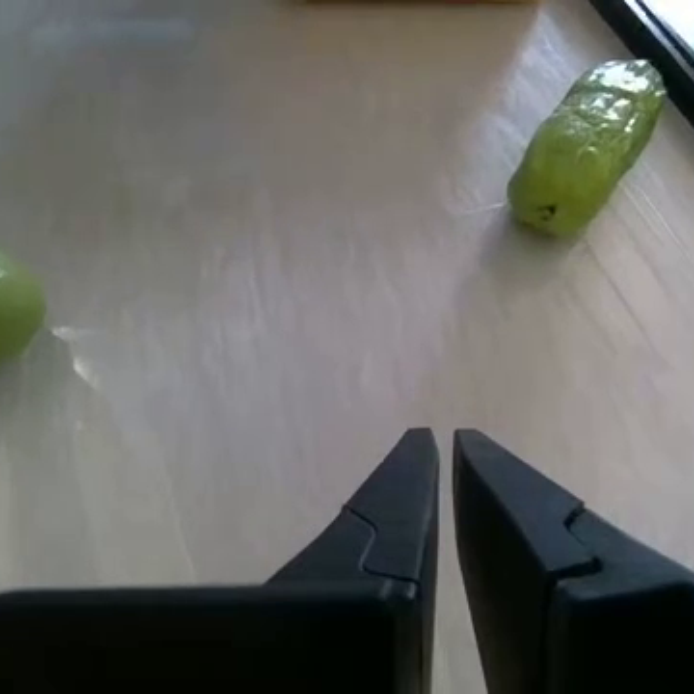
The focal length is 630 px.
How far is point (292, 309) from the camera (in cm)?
23.1
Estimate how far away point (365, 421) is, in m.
0.215
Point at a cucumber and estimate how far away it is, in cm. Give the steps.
Position in the image: (590, 137)
Opposite edges: (550, 118), (625, 172)
Apparent span = sqrt((625 - 550)^2 + (172 - 118)^2) = 92 px
Actual span: about 3.9 cm
Depth = focal length * actual span / apparent span = 630 * 3.9 / 92 = 26.7 cm
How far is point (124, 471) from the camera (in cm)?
18.9
